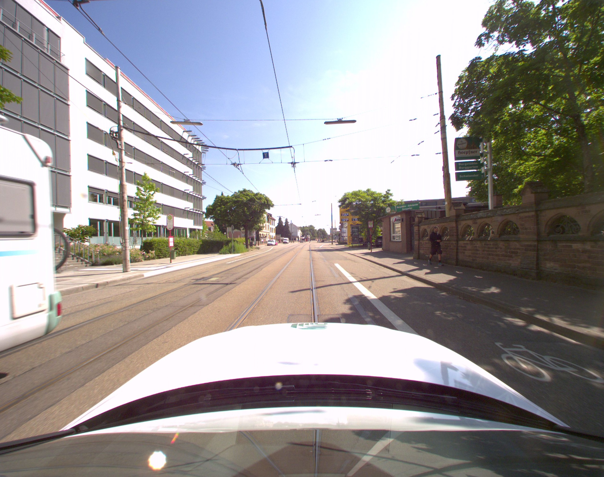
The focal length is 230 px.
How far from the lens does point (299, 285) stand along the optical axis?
7.61 metres

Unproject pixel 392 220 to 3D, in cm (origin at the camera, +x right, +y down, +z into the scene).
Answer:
(705, -133, 1842)

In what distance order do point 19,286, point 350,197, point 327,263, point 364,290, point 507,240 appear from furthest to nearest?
point 350,197 > point 327,263 > point 507,240 > point 364,290 > point 19,286

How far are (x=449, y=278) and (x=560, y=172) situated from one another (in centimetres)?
537

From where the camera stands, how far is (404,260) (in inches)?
541

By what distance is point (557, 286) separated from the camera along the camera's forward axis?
18.8 ft

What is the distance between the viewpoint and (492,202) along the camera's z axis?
29.5ft

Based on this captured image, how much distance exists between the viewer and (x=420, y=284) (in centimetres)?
779

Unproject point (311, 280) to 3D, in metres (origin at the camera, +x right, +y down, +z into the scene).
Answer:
(0.22, 1.66, 8.75)

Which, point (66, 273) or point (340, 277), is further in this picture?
point (340, 277)

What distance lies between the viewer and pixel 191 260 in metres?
20.0

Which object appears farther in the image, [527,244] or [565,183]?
[565,183]

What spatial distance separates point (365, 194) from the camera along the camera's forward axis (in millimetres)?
34648

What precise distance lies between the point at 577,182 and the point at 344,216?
36334 millimetres

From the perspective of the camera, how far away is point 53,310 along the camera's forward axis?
9.50 ft

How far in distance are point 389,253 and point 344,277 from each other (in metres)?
12.0

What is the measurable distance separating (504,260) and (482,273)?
2.57 ft

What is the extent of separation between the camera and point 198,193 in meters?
44.2

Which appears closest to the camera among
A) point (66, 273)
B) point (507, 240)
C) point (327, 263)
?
point (66, 273)

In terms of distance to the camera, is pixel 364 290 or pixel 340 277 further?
pixel 340 277

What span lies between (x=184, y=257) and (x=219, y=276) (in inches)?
661

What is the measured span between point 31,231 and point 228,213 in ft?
111

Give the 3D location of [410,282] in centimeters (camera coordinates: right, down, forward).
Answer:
(368, 158, 799)
